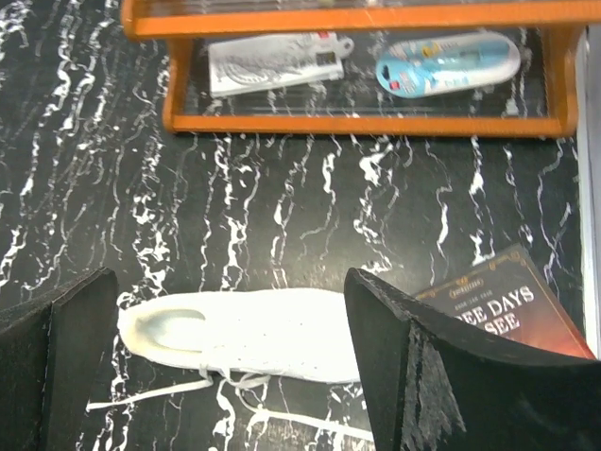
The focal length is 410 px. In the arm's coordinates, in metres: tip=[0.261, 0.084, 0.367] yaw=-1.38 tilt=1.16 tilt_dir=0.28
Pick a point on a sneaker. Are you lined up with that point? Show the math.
Sneaker: pixel (265, 334)
Where the gripper would land if it went straight down: (292, 320)
Error right in the image: about -0.026 m
Error up in the image: about -0.013 m
Image right, in the arm's axes = (cos(yaw), sin(yaw)) = (cos(-1.38), sin(-1.38)) = (0.190, -0.982)
Image up, in the arm's axes = (-sin(yaw), cos(yaw)) = (0.982, 0.190)
Move = error right * image right + error up * image up = -0.026 * (0.190, -0.982) + (-0.013) * (0.982, 0.190) = (-0.018, 0.023) m
New position = tip + move = (0.261, 0.084) + (-0.018, 0.023) = (0.243, 0.107) m
Length of the move = sqrt((-0.018)^2 + 0.023^2) = 0.029 m
Lined up (within 0.02 m)? 0.029 >= 0.02, so no
